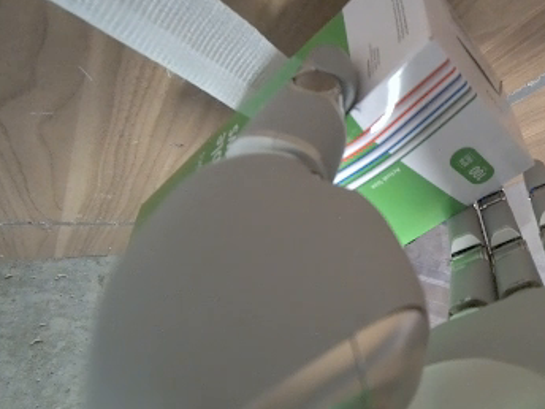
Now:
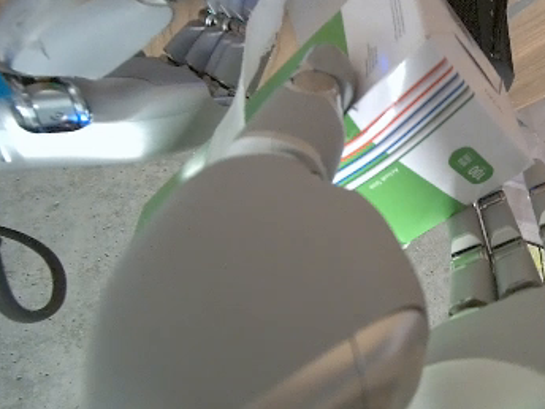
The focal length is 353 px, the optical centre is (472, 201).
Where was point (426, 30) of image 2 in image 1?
moved
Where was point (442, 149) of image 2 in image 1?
moved
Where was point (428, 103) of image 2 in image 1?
moved
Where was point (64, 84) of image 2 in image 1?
out of view
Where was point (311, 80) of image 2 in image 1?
on the gripper
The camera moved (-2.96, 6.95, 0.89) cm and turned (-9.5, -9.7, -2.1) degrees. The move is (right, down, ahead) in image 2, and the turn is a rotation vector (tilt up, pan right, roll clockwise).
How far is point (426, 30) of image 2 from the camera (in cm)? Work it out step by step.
In image 1: it moved, so can't triangulate
Depth ≈ 10.0 cm
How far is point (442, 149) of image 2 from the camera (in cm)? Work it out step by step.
In image 1: it moved, so can't triangulate
Depth ≈ 12.6 cm
